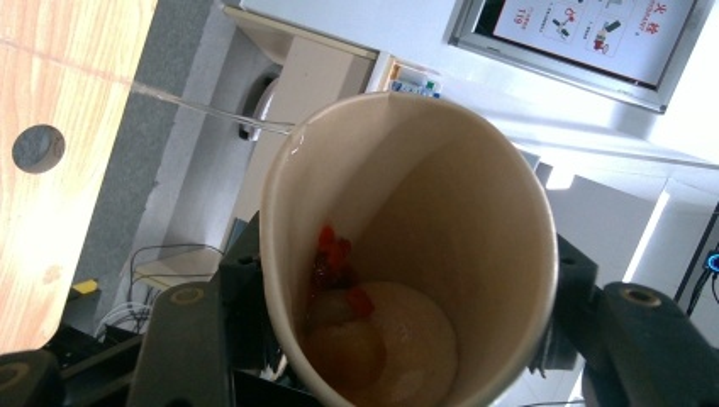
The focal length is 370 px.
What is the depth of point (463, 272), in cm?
11.1
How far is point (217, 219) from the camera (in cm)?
207.8
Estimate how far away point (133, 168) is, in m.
1.321
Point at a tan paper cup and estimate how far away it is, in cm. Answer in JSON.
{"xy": [397, 168], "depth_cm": 11.4}
